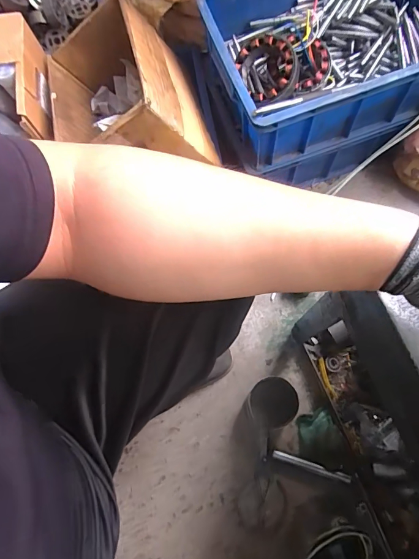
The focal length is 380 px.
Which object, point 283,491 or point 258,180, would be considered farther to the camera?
point 283,491

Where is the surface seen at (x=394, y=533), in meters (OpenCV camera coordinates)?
(0.329, 0.451, 0.646)

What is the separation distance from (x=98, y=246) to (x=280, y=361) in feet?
1.909

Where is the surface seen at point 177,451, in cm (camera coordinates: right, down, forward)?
(-5.9, 33.6, 74.3)

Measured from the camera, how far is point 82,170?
10.19 inches

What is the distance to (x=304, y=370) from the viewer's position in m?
0.756

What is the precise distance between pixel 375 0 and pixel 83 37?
0.560 metres

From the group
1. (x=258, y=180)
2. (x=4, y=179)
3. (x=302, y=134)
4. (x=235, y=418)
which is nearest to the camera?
(x=4, y=179)

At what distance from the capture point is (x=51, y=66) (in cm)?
76.7

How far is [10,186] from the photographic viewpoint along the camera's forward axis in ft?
0.772

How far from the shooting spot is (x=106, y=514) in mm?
387

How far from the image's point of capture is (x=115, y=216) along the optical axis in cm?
25.0

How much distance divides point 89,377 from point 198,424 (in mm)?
436

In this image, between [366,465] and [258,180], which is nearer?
[258,180]

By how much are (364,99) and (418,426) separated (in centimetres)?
56.0

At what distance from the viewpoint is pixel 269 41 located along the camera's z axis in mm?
662

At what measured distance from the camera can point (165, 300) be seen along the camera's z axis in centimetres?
29.5

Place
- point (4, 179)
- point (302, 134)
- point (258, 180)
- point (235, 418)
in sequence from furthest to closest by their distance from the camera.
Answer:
1. point (235, 418)
2. point (302, 134)
3. point (258, 180)
4. point (4, 179)

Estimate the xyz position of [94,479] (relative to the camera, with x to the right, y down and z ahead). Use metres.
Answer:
(-0.112, 0.198, 0.383)

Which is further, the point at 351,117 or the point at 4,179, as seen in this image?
the point at 351,117

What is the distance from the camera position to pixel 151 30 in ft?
2.372

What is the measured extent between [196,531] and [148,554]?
94 millimetres

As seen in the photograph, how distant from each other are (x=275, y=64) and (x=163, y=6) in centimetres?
23.7
